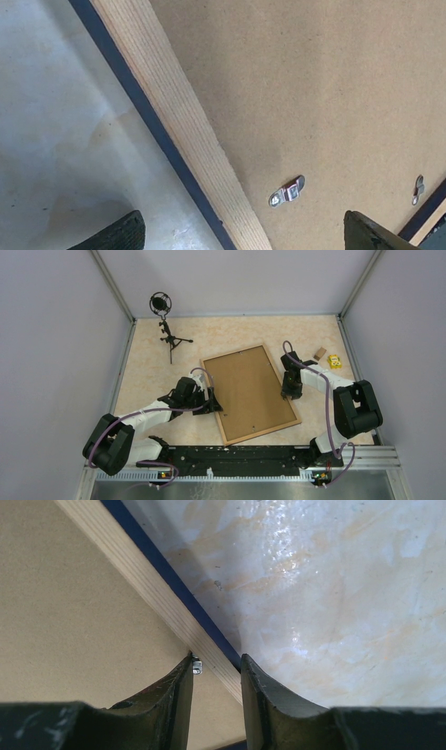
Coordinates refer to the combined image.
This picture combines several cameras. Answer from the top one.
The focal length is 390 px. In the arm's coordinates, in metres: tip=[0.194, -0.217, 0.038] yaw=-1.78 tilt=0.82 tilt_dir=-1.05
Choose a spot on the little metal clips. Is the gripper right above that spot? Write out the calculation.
Little metal clips: at (286, 192)
Spot straight below the gripper: (218, 206)
Offset right in the picture ≈ 0.046 m
Offset up in the picture ≈ -0.008 m, ignoring height (the point only appears above the landing spot because of the viewpoint)
Picture right, in the arm's axes = (cos(yaw), sin(yaw)) = (cos(-1.78), sin(-1.78)) = (-0.208, -0.978)
Picture up, in the arm's axes = (-sin(yaw), cos(yaw)) = (0.978, -0.208)
Move = offset right × picture right + offset up × picture up = 0.046 × (-0.208, -0.978) + (-0.008) × (0.978, -0.208) = (-0.017, -0.043) m
New position = tip + move = (0.194, -0.217) + (-0.017, -0.043) = (0.177, -0.260) m
Length of the move = √((-0.017)² + (-0.043)²) = 0.046 m
Lined up (within 0.02 m)? 0.046 ≥ 0.02, so no
